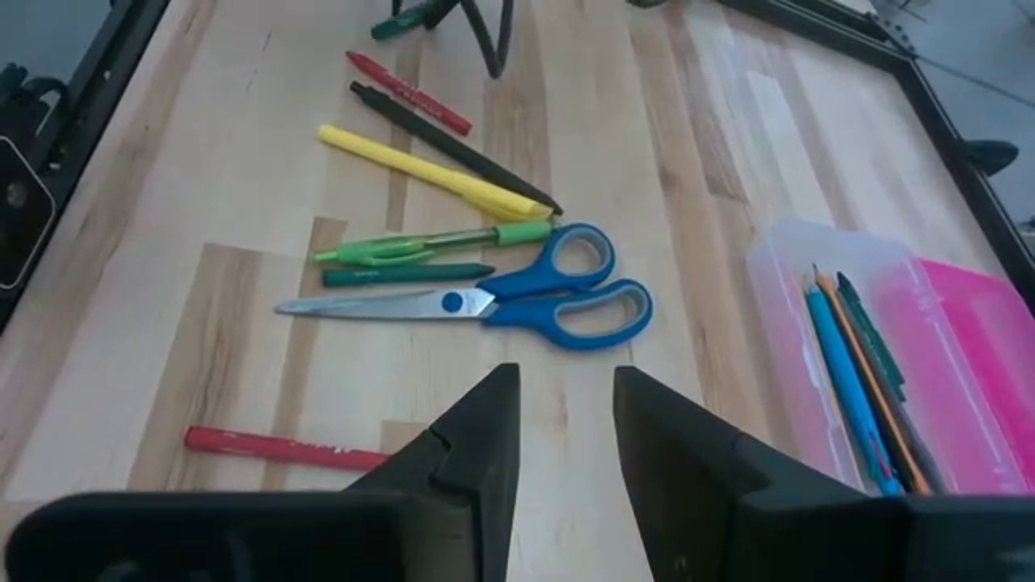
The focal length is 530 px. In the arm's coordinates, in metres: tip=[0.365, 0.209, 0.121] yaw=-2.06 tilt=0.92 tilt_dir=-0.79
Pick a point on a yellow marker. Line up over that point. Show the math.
Yellow marker: at (497, 201)
Going straight down, the gripper lands at: (425, 484)
Offset right in the picture ≈ 0.026 m
Offset up in the picture ≈ 0.155 m
Picture right, in the arm's axes = (cos(yaw), sin(yaw)) = (cos(-2.06), sin(-2.06)) = (-0.470, -0.883)
Picture up, in the arm's axes = (-sin(yaw), cos(yaw)) = (0.883, -0.470)
Move = offset right × picture right + offset up × picture up = 0.026 × (-0.470, -0.883) + 0.155 × (0.883, -0.470) = (0.125, -0.096) m
Target = tip + move = (0.365, 0.209) + (0.125, -0.096) = (0.490, 0.113) m
Length of the move = √(0.125² + (-0.096)²) = 0.158 m
Lined up already (within 0.02 m)? 0.158 ≥ 0.02, so no
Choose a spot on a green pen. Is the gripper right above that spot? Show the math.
Green pen: at (393, 251)
Going straight down, the gripper lands at: (425, 484)
Offset right in the picture ≈ -0.026 m
Offset up in the picture ≈ 0.107 m
Picture right, in the arm's axes = (cos(yaw), sin(yaw)) = (cos(-2.06), sin(-2.06)) = (-0.470, -0.883)
Picture up, in the arm's axes = (-sin(yaw), cos(yaw)) = (0.883, -0.470)
Move = offset right × picture right + offset up × picture up = -0.026 × (-0.470, -0.883) + 0.107 × (0.883, -0.470) = (0.107, -0.027) m
Target = tip + move = (0.365, 0.209) + (0.107, -0.027) = (0.472, 0.182) m
Length of the move = √(0.107² + (-0.027)²) = 0.110 m
Lined up (within 0.02 m)? 0.110 ≥ 0.02, so no
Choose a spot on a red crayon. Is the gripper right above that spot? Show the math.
Red crayon: at (393, 83)
Going straight down, the gripper lands at: (425, 484)
Offset right in the picture ≈ -0.040 m
Offset up in the picture ≈ 0.233 m
Picture right, in the arm's axes = (cos(yaw), sin(yaw)) = (cos(-2.06), sin(-2.06)) = (-0.470, -0.883)
Picture up, in the arm's axes = (-sin(yaw), cos(yaw)) = (0.883, -0.470)
Move = offset right × picture right + offset up × picture up = -0.040 × (-0.470, -0.883) + 0.233 × (0.883, -0.470) = (0.225, -0.074) m
Target = tip + move = (0.365, 0.209) + (0.225, -0.074) = (0.590, 0.135) m
Length of the move = √(0.225² + (-0.074)²) = 0.237 m
Lined up (within 0.02 m)? 0.237 ≥ 0.02, so no
